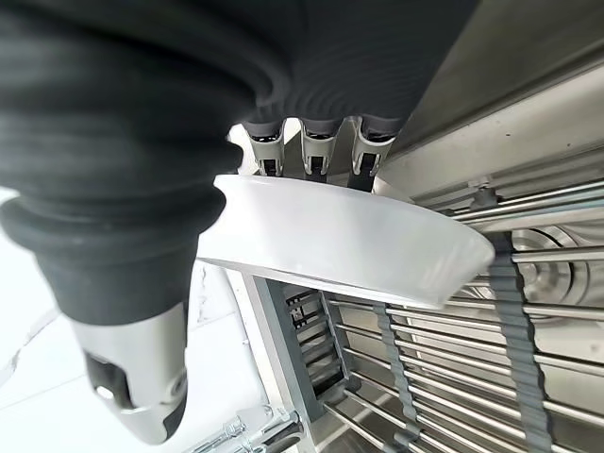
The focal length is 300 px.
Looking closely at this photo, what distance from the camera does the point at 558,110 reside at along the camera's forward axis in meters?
0.132

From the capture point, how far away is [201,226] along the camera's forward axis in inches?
2.39

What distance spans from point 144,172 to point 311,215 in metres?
0.072

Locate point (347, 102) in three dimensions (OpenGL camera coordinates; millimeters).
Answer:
(16, 39, -82)

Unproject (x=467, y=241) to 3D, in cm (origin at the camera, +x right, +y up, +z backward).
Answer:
(7.8, 0.1, -13.0)

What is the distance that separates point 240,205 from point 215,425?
436 millimetres

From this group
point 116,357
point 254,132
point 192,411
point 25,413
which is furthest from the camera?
point 192,411

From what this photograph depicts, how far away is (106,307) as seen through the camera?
2.25 inches

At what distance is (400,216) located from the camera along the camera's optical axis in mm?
112

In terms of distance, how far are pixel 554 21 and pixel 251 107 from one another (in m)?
0.137

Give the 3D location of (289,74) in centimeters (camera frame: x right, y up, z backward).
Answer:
(0.0, 3.7, -6.5)

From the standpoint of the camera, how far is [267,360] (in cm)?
46.4

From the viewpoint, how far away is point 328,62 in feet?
0.214

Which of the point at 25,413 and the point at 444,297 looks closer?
the point at 444,297

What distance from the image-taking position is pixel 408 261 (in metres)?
0.119

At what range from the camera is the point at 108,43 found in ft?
0.121

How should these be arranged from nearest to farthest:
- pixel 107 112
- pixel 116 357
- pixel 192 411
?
pixel 107 112 < pixel 116 357 < pixel 192 411

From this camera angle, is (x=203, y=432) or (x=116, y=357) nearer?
(x=116, y=357)

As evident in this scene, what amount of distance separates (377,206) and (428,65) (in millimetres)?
49

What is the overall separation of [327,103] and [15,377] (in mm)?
447

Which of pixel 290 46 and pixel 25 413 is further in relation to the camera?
pixel 25 413

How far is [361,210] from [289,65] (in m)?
0.061

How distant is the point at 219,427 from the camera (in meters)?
0.441
